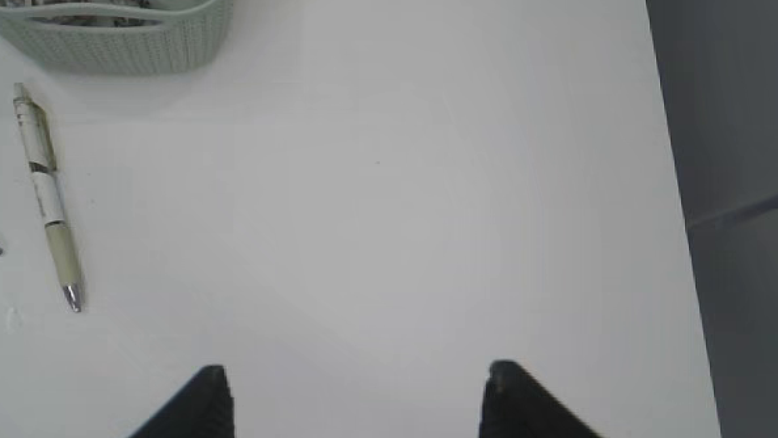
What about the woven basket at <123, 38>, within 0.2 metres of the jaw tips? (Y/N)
N.
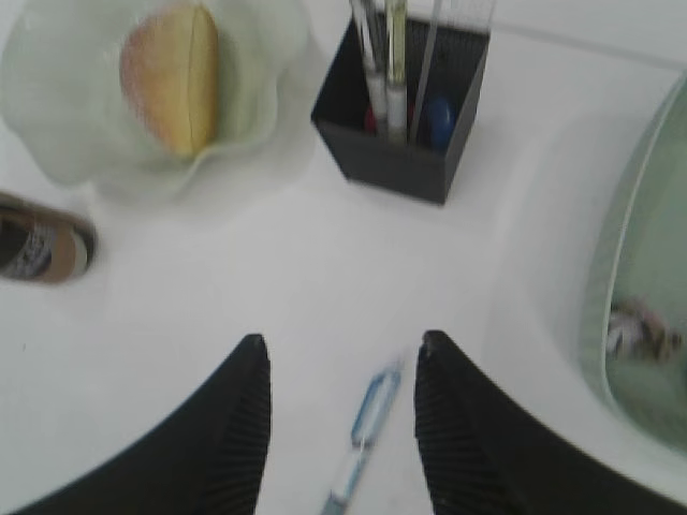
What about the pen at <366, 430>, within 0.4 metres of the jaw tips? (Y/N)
Y.
